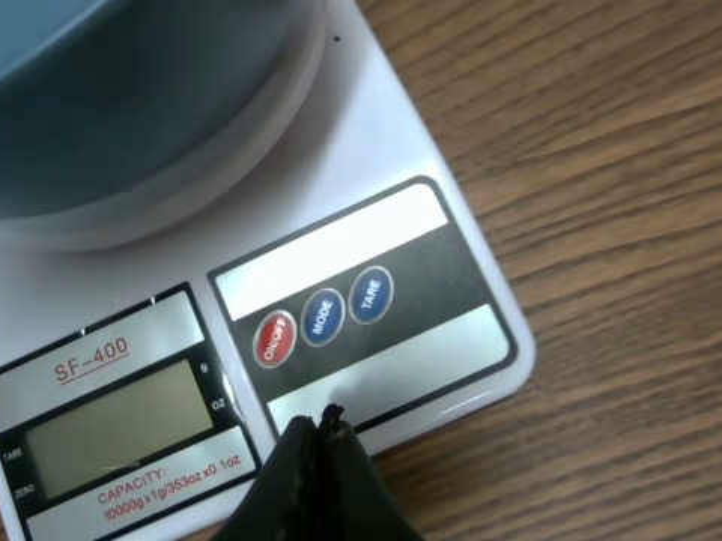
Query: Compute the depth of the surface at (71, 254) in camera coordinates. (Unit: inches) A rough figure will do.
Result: 5 in or so.
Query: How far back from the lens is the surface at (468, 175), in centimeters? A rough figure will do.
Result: The surface at (468, 175) sits about 16 cm away.
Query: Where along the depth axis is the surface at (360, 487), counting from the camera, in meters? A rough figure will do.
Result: Close to 0.07 m.
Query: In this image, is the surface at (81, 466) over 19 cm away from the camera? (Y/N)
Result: N.
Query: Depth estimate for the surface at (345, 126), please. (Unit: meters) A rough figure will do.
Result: Estimated at 0.14 m.
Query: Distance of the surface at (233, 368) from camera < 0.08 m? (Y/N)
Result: N.
